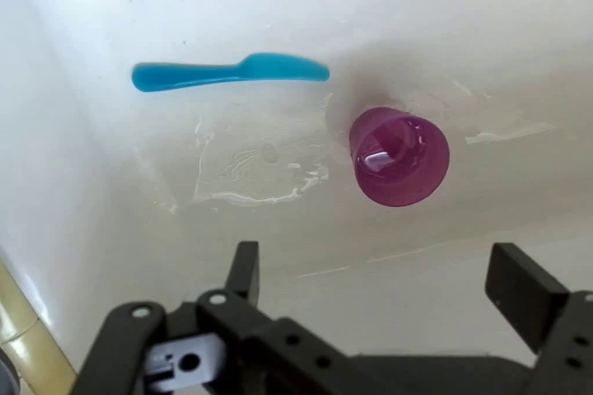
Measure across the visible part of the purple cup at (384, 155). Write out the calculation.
True span ≈ 8.7 cm
Edges: (349, 145), (445, 173)
Span in pixels = √((445 - 349)² + (173 - 145)²) = 100 px
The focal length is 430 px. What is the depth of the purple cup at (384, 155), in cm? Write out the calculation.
Depth = focal length · true span / span in pixels = 430 · 8.7 / 100 = 37.4 cm
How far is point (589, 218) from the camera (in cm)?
46.5
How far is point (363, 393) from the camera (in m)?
0.073
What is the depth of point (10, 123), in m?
0.294
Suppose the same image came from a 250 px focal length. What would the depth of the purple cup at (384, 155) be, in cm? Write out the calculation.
Depth = focal length · true span / span in pixels = 250 · 8.7 / 100 = 21.8 cm
